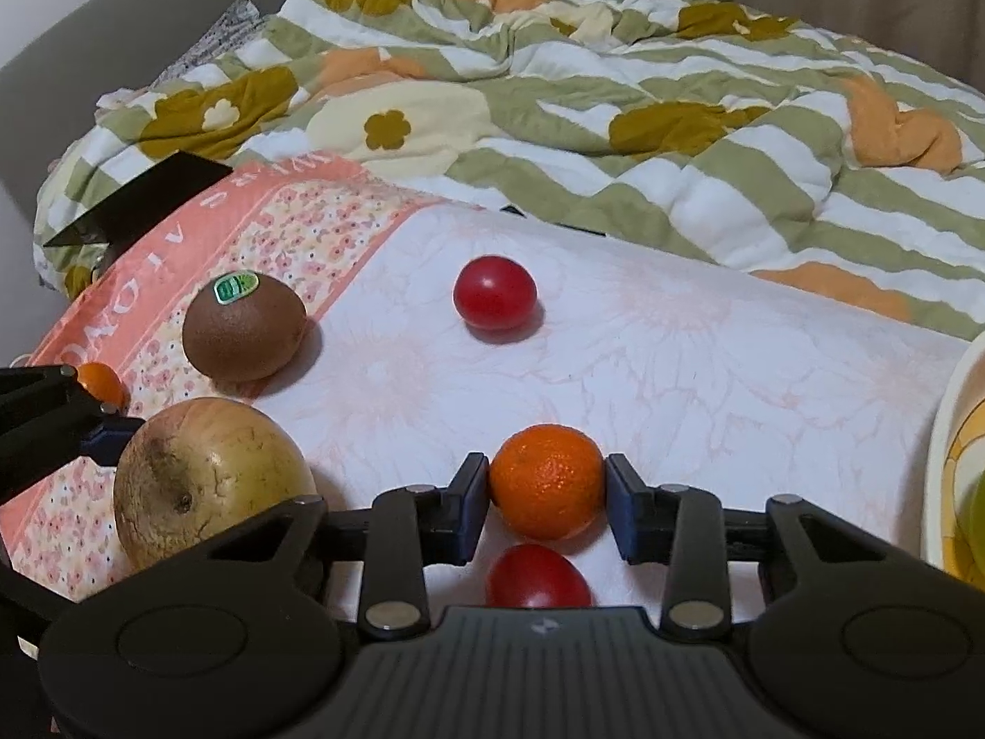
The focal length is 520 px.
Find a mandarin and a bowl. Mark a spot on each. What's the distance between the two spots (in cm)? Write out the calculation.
Mandarin: pixel (549, 472), depth ≈ 13.5 cm
Bowl: pixel (969, 425), depth ≈ 15.3 cm
Offset across the image ≈ 16.9 cm
Depth offset = 15.3 - 13.5 = 1.8 cm
Straight-line distance = sqrt(offset across the image^2 + depth offset^2) = sqrt(16.9^2 + 1.8^2) = 17.0 cm
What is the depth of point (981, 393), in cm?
15.3
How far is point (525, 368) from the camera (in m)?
0.202
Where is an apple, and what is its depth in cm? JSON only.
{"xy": [202, 465], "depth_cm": 11.8}
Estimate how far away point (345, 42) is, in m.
0.812
